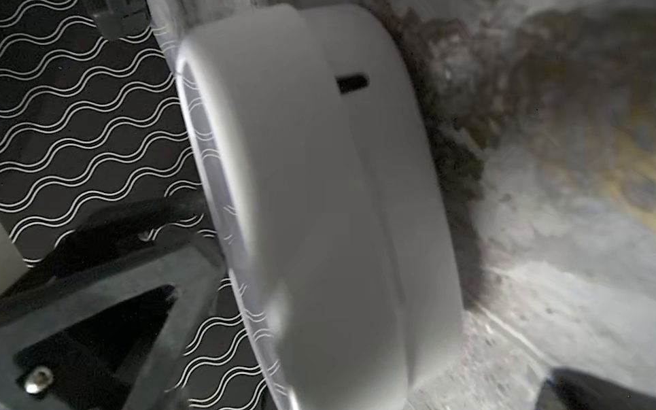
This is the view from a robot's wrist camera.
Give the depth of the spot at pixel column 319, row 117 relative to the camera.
3.3 inches

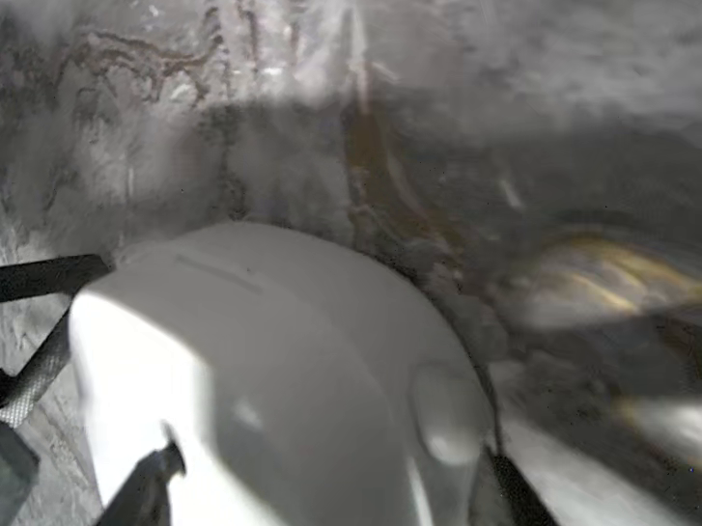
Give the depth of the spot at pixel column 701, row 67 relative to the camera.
2.9 inches

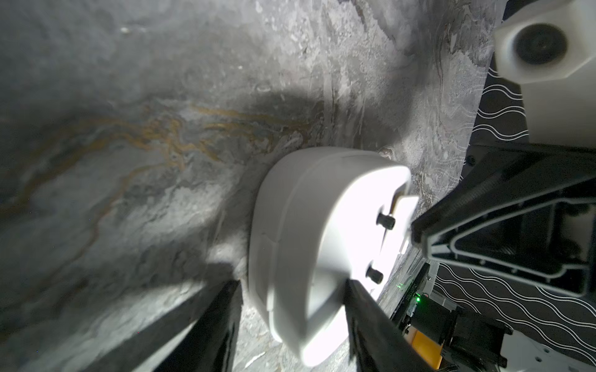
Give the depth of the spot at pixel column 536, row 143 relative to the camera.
5.3 inches

